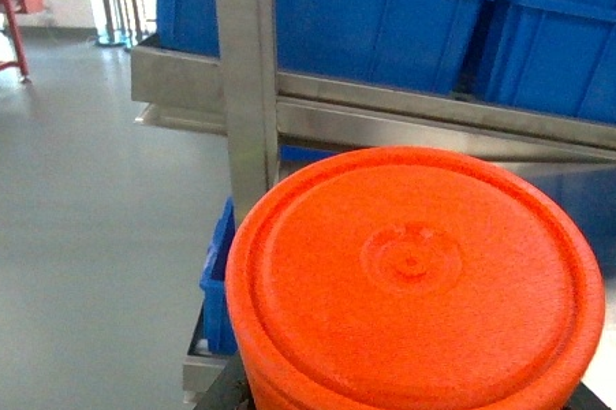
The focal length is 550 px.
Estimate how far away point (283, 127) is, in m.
0.727
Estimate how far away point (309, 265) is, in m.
0.070
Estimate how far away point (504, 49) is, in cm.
76.9
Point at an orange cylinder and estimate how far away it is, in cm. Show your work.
Position in the image: (415, 294)
Edges: (254, 397), (603, 300)
Span in pixels = √((603 - 254)² + (397 - 300)²) = 362 px
Real span ≈ 4.6 cm
Distance from the camera = focal length · real span / span in pixels = 550 · 4.6 / 362 = 7.0 cm
